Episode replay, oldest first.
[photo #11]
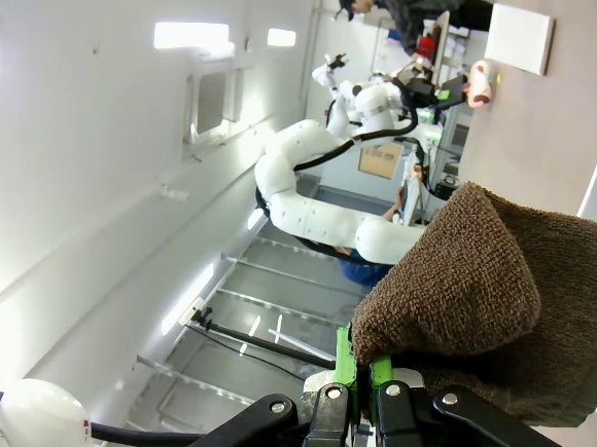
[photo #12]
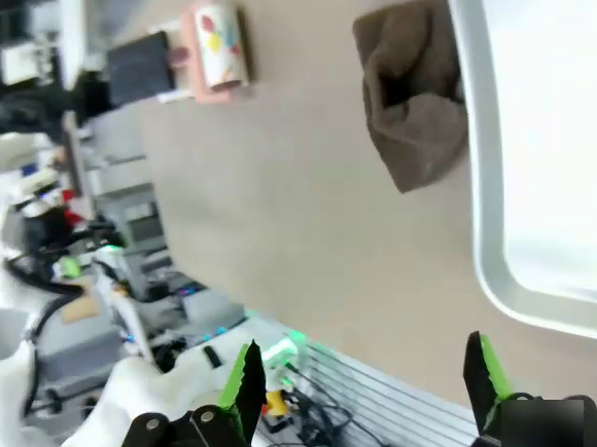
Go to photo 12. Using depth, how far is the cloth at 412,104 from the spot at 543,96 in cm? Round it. About 10 cm.
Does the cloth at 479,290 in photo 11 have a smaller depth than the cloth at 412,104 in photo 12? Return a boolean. True
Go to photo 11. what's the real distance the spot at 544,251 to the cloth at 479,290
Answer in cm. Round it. About 4 cm.
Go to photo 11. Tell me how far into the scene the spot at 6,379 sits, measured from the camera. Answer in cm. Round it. About 136 cm.
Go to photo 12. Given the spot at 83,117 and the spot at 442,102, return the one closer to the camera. The spot at 442,102.
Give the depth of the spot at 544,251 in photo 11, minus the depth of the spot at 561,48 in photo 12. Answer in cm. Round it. -7 cm.
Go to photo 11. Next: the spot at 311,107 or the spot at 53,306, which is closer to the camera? The spot at 53,306.
